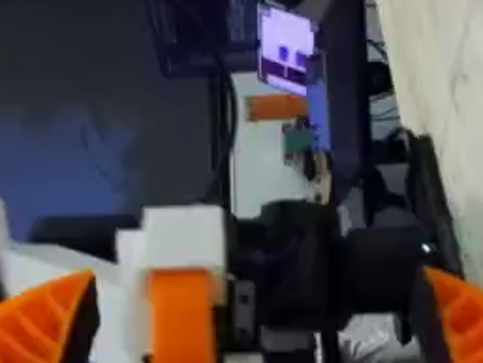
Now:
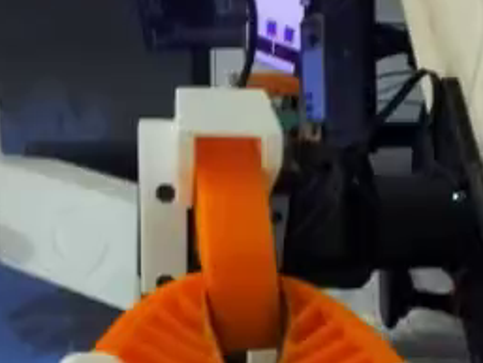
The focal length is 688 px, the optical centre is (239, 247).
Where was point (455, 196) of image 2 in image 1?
[426, 248]
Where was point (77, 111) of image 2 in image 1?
[98, 133]
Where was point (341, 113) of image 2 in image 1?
[342, 145]
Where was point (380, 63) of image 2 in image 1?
[379, 97]
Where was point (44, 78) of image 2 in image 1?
[65, 101]
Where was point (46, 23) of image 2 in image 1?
[66, 47]
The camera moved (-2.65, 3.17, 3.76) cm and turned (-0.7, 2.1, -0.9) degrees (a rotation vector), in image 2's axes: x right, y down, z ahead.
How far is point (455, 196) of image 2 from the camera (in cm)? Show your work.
Same point in image 1: (426, 248)
Lens distortion: small
Without the rotation = (426, 248) rotated by (0.7, -2.1, 0.9) degrees = (399, 242)
Disparity in x = 399 − 455 = -56 px
Pixels from centre = 399 − 239 = 160 px
Depth = (focal length × move right − pixels from centre × move ahead) / disparity = (688 × (-2.65) − 160 × 3.76) / (-56) = (-1823.2 − 601.6) / (-56) = -2424.8 / (-56) = 43.3 cm
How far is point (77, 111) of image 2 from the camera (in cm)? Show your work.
Same point in image 1: (98, 133)
Lens distortion: small
Without the rotation = (98, 133) rotated by (0.7, -2.1, 0.9) degrees = (73, 121)
Disparity in y = 121 − 111 = 10 px
Pixels from centre = 121 − 247 = -126 px
Depth = (focal length × move down − pixels from centre × move ahead) / disparity = (688 × 3.17 − (-126) × 3.76) / 10 = (2180.96 − (-473.76)) / 10 = 2654.72 / 10 = 265.5 cm
